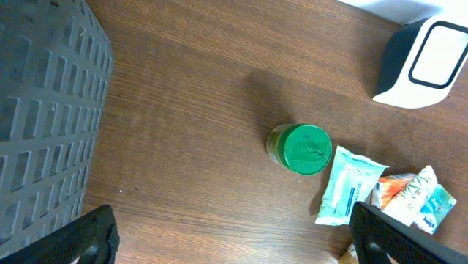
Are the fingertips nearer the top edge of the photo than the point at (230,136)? No.
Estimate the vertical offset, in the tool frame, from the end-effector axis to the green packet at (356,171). Down by 5.9 inches.
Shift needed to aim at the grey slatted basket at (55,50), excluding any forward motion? Left by 5.3 inches, up by 2.0 inches.
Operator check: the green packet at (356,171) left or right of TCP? Right.
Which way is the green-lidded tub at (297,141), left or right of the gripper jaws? Right.
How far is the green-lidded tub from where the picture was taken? 11.7 inches.
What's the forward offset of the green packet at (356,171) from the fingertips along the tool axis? 9.4 inches.
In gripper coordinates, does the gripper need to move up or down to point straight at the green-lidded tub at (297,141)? Down.
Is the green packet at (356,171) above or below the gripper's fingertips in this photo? Above.
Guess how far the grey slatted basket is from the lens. 7.0 inches.
